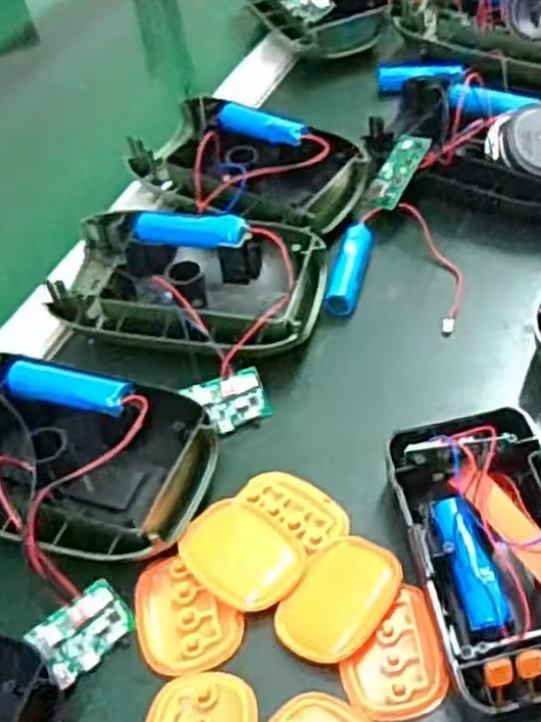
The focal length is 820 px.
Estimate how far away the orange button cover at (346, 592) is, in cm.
38.3
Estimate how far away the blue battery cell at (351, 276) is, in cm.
51.8
